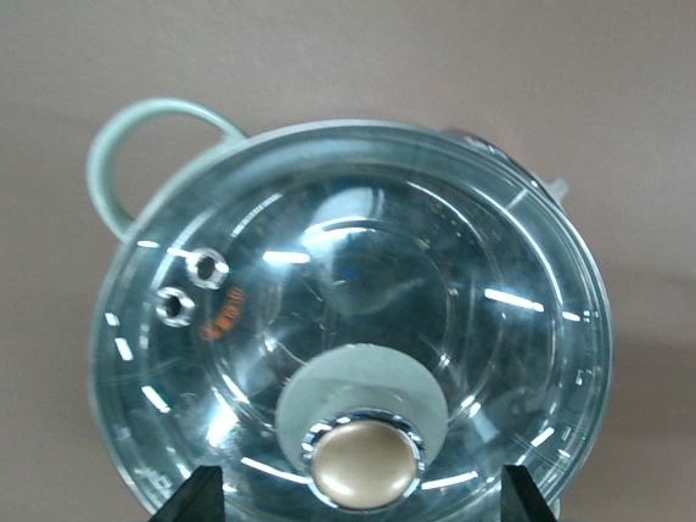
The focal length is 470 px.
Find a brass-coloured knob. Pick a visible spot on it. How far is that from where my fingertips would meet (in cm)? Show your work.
Where the fingertips would meet: at (363, 475), depth ~ 16.4 cm
Brass-coloured knob: at (363, 458), depth ~ 17.1 cm
Ahead = object depth - fingertip depth = 17.1 - 16.4 = 0.7 cm
Right of the fingertips ~ -0.1 cm
Down from the fingertips ~ -0.4 cm
Total distance = sqrt(ahead**2 + right**2 + down**2) = sqrt(0.7**2 + (-0.1)**2 + (-0.4)**2) = 0.8 cm
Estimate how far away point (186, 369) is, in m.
0.24
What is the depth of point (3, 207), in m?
0.31
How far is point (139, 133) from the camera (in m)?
0.30
